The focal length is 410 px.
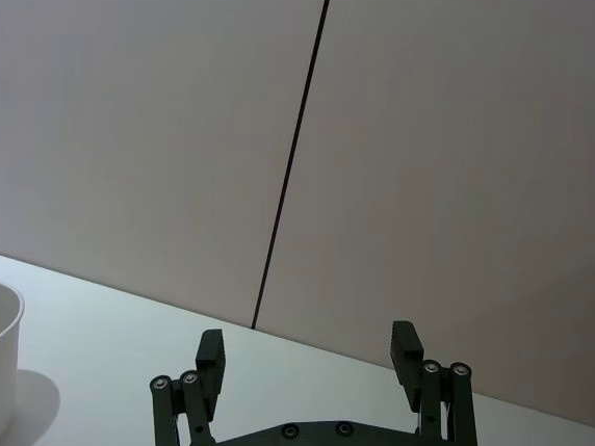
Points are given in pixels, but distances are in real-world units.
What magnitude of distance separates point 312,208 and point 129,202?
20.5cm

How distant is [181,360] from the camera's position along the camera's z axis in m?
0.433

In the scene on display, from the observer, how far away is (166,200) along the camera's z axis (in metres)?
0.444

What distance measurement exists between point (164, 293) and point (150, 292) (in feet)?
0.062

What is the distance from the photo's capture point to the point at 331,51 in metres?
0.354

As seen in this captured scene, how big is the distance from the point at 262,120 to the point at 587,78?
27.5 centimetres

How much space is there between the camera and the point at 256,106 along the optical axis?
385 millimetres

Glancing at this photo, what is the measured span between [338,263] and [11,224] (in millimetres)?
395

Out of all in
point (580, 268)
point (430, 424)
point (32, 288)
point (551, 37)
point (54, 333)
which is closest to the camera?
point (430, 424)

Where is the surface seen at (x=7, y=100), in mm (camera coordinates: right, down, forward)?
(-305, -129, 426)

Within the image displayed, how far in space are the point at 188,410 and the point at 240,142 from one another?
0.975ft

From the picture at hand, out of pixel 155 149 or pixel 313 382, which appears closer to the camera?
pixel 155 149

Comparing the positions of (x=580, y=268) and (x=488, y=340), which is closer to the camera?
(x=580, y=268)

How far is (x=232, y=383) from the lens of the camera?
0.427 m

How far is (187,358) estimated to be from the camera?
43.8 centimetres

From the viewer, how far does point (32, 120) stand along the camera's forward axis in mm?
431

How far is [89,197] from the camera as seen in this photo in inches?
18.05

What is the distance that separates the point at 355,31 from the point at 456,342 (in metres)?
0.340

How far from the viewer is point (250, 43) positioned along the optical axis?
1.191ft

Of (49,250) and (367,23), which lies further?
(49,250)

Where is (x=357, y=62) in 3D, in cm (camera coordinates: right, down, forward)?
(5.2, -14.0, 35.4)

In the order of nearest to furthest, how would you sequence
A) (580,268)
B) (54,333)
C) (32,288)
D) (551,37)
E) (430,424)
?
1. (430,424)
2. (551,37)
3. (580,268)
4. (54,333)
5. (32,288)

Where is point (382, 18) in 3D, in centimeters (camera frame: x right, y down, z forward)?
(7.0, -17.0, 33.6)
